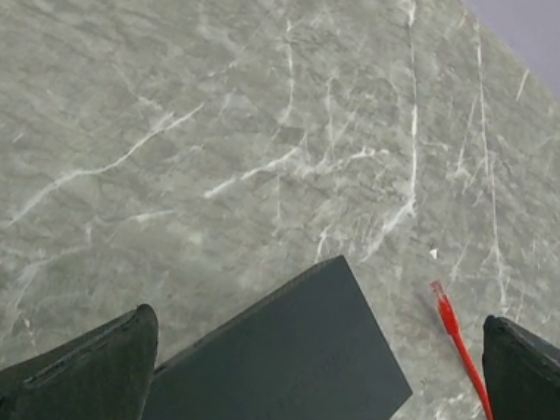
Q1. Find how much deeper the surface at (297,77) is than the surface at (341,300) in this image. In cm, please. No need to be exact. Leave out the unit.
A1. 7

Q2. Find how much deeper the surface at (453,103) is than the surface at (180,282) in this image. In cm, please. No need to be exact. Leave out the unit.
A2. 21

Q3. Find how much deeper the surface at (519,197) is than the surface at (235,165) in this image. In cm, please. No need to be exact. Leave out the unit.
A3. 19

